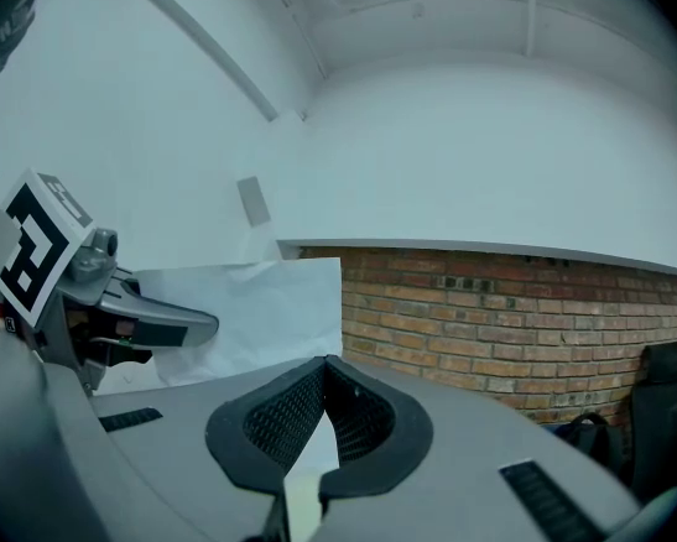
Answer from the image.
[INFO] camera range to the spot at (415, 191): 652 millimetres.
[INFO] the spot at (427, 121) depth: 703 millimetres.
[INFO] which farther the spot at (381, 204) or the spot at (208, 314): The spot at (381, 204).
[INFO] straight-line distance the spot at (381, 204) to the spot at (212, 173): 751 millimetres.
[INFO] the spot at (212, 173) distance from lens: 669 millimetres.
